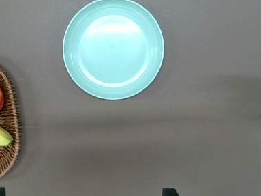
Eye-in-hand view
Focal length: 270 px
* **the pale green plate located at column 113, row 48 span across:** 0.199 meters
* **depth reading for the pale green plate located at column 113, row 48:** 0.535 meters
